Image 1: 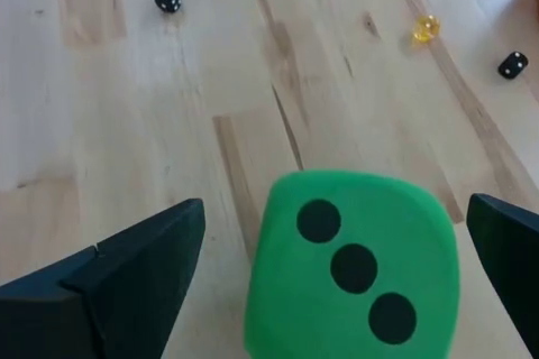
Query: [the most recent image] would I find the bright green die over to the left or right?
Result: Right
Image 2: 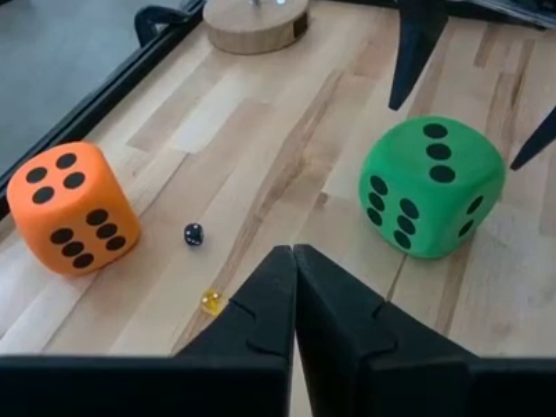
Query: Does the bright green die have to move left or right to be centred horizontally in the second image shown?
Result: Left
